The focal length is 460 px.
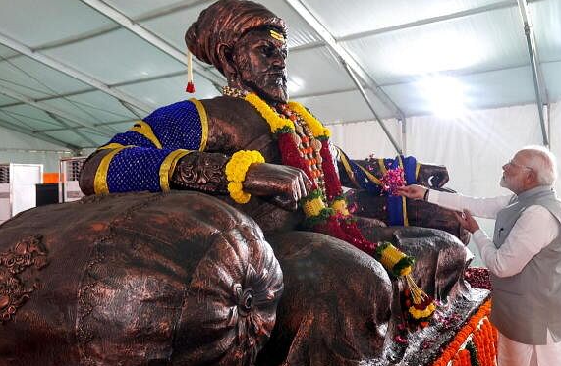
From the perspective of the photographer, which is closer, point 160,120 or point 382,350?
point 382,350

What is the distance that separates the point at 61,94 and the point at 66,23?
355 cm

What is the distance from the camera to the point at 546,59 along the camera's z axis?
5.76 m

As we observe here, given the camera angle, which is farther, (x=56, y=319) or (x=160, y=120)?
(x=160, y=120)

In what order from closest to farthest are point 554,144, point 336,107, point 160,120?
point 160,120 → point 554,144 → point 336,107

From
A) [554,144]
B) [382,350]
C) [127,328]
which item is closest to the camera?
[127,328]

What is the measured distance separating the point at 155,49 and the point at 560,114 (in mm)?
5960

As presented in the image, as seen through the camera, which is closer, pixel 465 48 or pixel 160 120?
pixel 160 120

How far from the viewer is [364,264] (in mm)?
1269

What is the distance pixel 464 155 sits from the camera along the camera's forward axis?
24.1ft

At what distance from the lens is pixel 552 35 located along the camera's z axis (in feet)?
17.4

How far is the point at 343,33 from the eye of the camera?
592cm

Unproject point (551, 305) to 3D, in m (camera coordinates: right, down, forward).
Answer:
(1.34, 0.61, 2.31)

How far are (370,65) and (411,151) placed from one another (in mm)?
1973

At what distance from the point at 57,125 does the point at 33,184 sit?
595 centimetres

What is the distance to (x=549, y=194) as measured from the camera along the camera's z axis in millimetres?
2386

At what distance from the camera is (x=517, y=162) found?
247cm

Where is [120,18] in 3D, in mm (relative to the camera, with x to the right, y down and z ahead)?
(-2266, -2335, 6562)

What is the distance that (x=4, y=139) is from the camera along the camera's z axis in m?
14.3

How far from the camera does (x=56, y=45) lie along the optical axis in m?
7.88

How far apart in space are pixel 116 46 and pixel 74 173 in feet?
7.31

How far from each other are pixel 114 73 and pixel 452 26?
5.90m

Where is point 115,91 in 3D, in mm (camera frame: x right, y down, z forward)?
(-3273, -1811, 9192)
